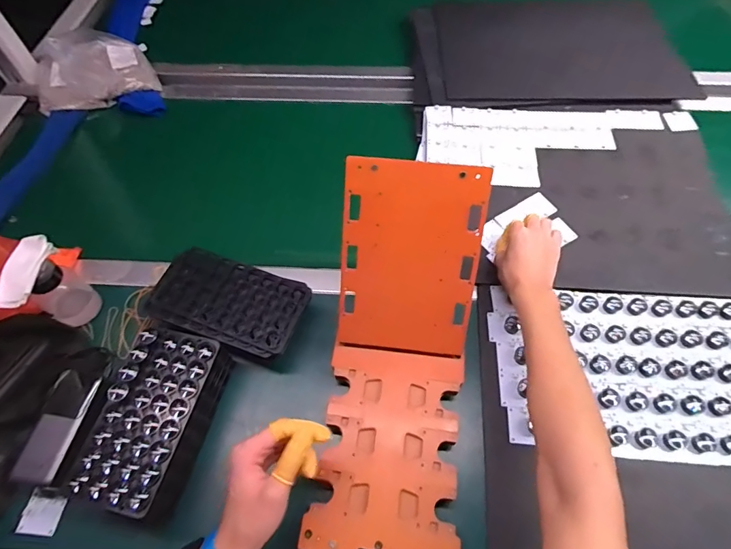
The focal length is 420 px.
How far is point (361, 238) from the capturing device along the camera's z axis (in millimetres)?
501

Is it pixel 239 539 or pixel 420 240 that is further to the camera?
pixel 420 240

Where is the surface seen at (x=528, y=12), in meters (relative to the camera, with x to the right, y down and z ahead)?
(0.396, -0.636, 1.031)

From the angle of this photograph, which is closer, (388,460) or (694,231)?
(388,460)

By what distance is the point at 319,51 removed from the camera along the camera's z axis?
1.229 meters

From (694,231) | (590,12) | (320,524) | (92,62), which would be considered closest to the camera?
(320,524)

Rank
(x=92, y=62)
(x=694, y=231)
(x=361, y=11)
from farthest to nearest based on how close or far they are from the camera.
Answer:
1. (x=361, y=11)
2. (x=92, y=62)
3. (x=694, y=231)

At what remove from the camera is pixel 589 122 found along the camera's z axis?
2.519 ft

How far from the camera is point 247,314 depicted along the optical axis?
556mm

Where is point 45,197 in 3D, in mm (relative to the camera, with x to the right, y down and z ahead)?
(-575, -137, 761)

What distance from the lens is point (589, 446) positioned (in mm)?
368

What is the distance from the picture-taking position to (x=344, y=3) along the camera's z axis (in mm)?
1151

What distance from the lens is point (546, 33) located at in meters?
1.002

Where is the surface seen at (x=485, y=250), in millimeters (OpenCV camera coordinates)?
(183, -37, 647)

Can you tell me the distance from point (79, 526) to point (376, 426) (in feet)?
1.171

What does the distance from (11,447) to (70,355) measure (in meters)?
0.116

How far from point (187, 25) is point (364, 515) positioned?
1219mm

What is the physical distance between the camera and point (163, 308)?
0.566m

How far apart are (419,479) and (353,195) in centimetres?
32.9

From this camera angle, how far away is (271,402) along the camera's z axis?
584mm

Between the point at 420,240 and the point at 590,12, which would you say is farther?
the point at 590,12

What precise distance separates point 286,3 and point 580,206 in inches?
40.06

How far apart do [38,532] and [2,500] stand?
0.053 meters
